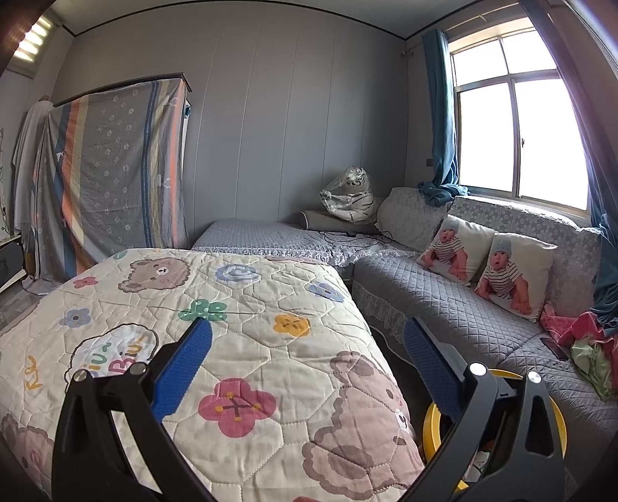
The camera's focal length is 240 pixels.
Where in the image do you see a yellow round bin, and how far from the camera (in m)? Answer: (430, 421), 0.21 metres
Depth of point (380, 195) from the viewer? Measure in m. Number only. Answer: 2.21
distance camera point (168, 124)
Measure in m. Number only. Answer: 1.27
